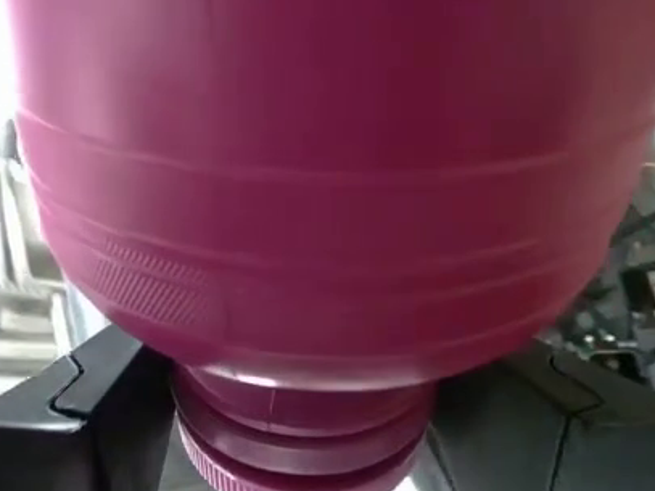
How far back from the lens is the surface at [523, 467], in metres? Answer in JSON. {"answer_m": 0.072}
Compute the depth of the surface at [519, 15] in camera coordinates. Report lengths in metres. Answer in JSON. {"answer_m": 0.046}
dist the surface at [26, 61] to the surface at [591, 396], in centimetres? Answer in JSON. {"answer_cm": 7.5}
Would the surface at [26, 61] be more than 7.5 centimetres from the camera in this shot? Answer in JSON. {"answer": false}
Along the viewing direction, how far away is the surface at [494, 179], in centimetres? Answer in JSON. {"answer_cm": 5.4}
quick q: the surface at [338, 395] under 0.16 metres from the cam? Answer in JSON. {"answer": true}
